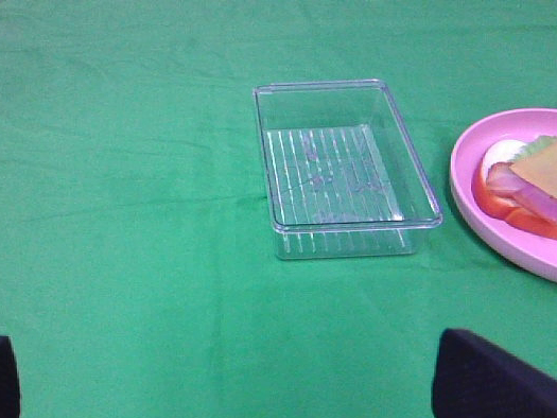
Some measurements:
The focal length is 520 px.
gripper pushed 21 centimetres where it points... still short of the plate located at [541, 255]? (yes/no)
yes

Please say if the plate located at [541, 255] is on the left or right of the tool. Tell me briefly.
Right.

